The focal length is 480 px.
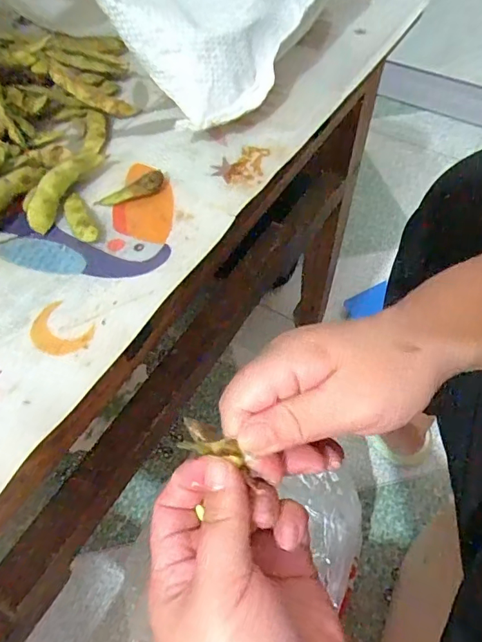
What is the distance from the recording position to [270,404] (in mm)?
210

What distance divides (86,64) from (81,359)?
226 millimetres

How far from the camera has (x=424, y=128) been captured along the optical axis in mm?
1207

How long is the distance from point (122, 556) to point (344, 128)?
1.975 feet

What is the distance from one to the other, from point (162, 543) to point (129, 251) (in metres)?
0.141

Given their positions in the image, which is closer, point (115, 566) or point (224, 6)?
point (224, 6)

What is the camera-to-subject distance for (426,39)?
1071 mm

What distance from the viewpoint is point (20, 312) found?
0.752ft

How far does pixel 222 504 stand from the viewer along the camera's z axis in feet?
0.631

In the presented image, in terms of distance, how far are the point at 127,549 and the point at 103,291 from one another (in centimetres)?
53.4

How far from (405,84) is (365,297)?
66.4cm

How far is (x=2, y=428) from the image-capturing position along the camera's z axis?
0.642ft

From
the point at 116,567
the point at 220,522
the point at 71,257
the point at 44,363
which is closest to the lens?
the point at 220,522

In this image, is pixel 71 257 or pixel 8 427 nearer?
pixel 8 427

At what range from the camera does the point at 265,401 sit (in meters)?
0.210

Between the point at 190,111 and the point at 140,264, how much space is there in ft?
0.390

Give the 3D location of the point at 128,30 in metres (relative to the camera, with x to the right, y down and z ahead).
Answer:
(-0.067, -0.172, 0.285)

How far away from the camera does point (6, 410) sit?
0.200m

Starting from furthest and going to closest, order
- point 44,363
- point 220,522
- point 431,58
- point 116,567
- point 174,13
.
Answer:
point 431,58, point 116,567, point 174,13, point 44,363, point 220,522

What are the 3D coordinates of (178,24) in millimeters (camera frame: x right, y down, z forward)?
(-37, -177, 288)

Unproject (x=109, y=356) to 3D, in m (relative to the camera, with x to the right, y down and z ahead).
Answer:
(-0.059, 0.016, 0.216)

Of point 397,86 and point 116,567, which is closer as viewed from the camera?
point 116,567

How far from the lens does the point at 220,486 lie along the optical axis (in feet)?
0.646
